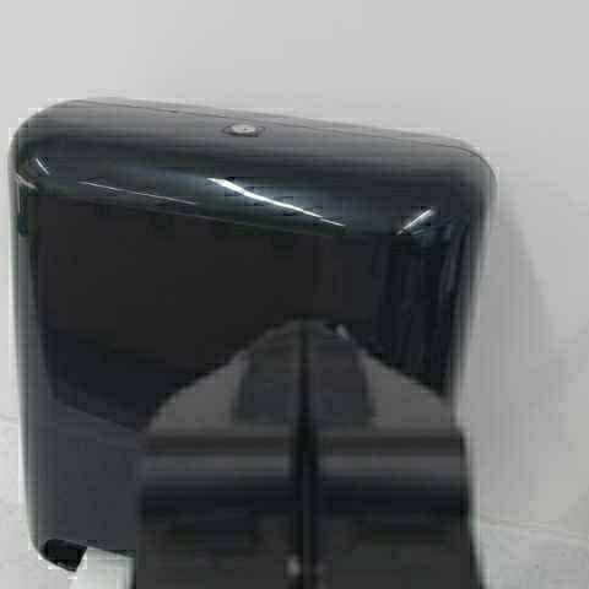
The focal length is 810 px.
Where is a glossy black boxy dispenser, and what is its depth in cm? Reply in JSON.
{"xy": [243, 285], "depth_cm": 47.1}
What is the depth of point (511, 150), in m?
0.572
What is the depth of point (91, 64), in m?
0.611
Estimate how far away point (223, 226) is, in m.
0.465
